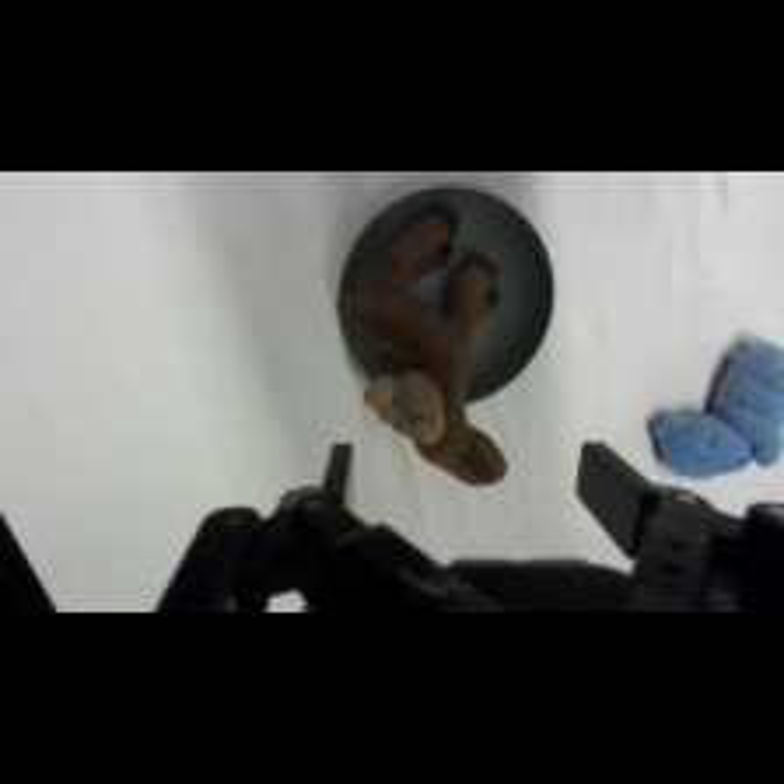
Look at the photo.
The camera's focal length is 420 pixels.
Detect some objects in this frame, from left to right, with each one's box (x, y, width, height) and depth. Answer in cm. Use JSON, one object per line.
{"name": "dark gray plate", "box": [340, 189, 213, 213], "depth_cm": 38.2}
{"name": "blue plush toy", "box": [654, 340, 130, 140], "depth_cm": 39.2}

